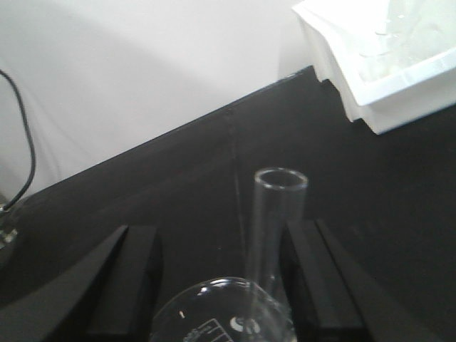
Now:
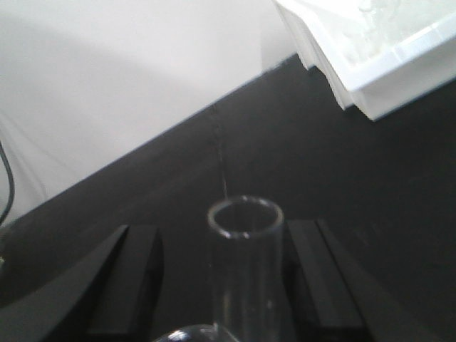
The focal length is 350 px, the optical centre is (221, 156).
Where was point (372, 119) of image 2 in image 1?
[377, 132]
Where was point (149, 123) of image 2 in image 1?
[166, 117]
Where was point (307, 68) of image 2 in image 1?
[320, 80]
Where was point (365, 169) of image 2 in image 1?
[366, 176]
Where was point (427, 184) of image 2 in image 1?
[420, 193]
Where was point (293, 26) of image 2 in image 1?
[313, 41]
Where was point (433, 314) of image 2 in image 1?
[414, 299]
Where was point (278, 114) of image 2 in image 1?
[290, 120]
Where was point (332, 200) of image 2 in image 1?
[334, 200]
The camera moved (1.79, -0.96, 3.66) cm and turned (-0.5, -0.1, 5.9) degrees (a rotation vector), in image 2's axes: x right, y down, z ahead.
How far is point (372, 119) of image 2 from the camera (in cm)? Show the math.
Same point in image 1: (377, 132)
Lens distortion: small
Without the rotation = (377, 132) rotated by (0.5, 0.1, -5.9) degrees = (374, 113)
Parallax in y = 113 - 119 = -6 px, too small to triangulate
Estimated depth ≈ 33.7 cm
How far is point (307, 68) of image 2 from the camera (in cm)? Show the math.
Same point in image 1: (320, 80)
Lens distortion: small
Without the rotation = (320, 80) rotated by (0.5, 0.1, -5.9) degrees = (312, 67)
Parallax in x = 312 - 307 = 5 px, too small to triangulate
Estimated depth ≈ 50.8 cm
